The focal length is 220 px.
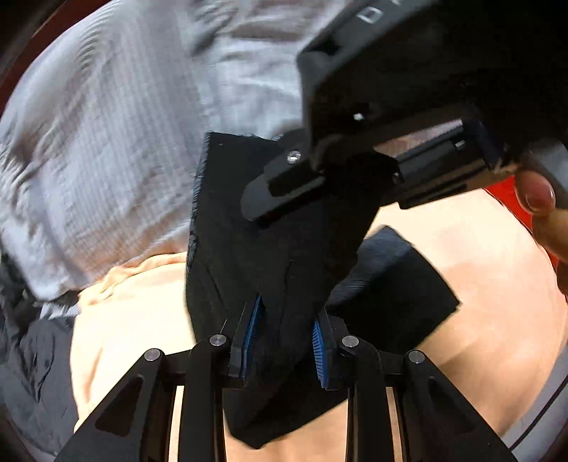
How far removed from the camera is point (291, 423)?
0.19 m

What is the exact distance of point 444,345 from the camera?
19.5 cm

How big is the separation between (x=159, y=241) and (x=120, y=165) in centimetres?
14.5

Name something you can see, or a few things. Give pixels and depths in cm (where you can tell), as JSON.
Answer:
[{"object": "black pants", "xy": [270, 256]}, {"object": "peach sheet", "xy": [135, 320], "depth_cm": 28.9}, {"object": "pale grey checked blanket", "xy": [107, 142]}]

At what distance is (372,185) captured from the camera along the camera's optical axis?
0.318 feet

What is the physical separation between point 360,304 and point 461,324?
151 millimetres

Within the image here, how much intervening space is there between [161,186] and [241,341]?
28.7 centimetres

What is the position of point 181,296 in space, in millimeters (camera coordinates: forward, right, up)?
(316, -165, -90)

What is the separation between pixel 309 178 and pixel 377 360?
77 millimetres

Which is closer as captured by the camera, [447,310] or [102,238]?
[447,310]

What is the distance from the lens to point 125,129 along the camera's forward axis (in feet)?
0.76

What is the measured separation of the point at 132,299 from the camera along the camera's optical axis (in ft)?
1.04

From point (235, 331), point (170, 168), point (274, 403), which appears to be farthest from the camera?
point (170, 168)

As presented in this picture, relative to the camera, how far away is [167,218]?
0.31 m

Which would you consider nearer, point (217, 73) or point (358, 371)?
point (358, 371)

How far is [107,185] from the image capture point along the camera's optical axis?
0.26 meters

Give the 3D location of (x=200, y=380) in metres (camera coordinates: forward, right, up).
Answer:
(0.057, -0.027, -0.045)

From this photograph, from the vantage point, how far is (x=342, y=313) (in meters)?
0.25
